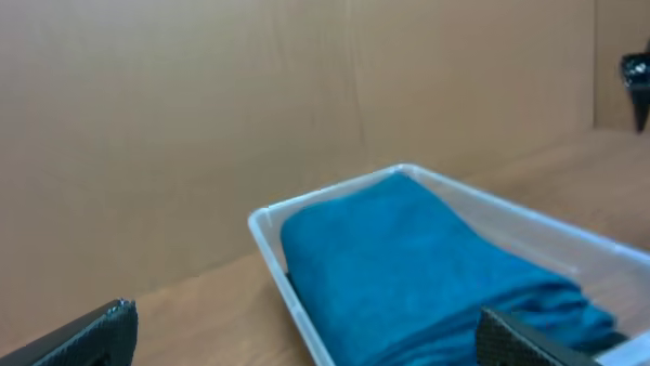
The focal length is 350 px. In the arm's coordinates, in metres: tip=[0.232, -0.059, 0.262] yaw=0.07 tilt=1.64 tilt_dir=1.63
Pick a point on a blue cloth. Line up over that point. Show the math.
Blue cloth: pixel (412, 270)
Spot straight below the gripper: below the image
Gap right in the image ≈ 0.078 m
Gap up in the image ≈ 0.209 m
Image right, in the arm's axes = (cos(yaw), sin(yaw)) = (cos(0.07), sin(0.07)) = (0.998, 0.070)
Image up, in the arm's axes = (-sin(yaw), cos(yaw)) = (-0.070, 0.998)
Move = gap right × image right + gap up × image up = 0.078 × (0.998, 0.070) + 0.209 × (-0.070, 0.998) = (0.063, 0.214) m
Goal = tip + move = (0.232, -0.059) + (0.063, 0.214) = (0.295, 0.155) m
Distance to move = √(0.063² + 0.214²) = 0.223 m
Already lined up (within 0.02 m)? 0.223 ≥ 0.02, so no
